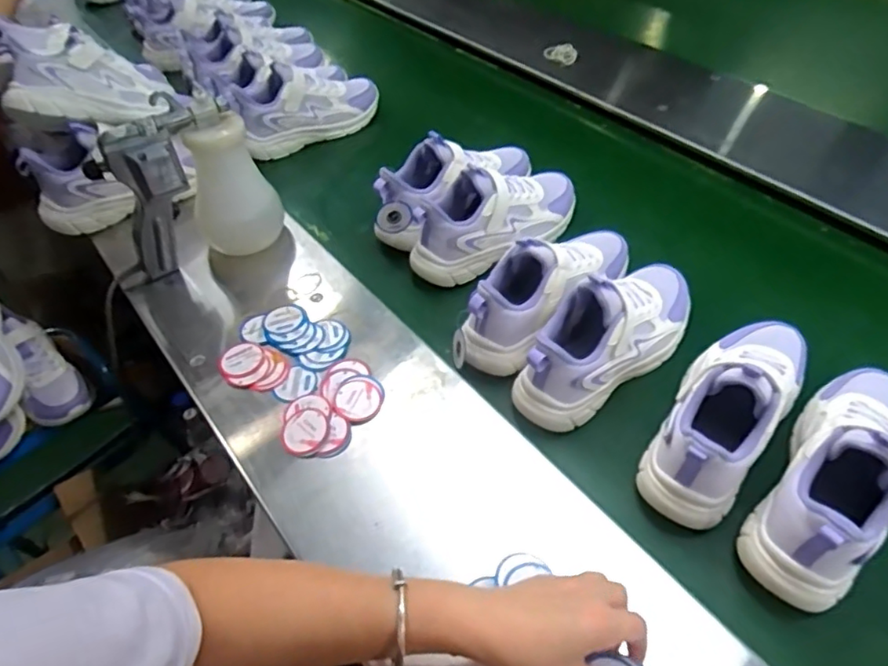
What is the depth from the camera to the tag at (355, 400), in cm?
60.4
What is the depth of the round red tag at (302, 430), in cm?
58.0
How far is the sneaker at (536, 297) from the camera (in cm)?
66.5
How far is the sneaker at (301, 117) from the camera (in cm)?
98.0
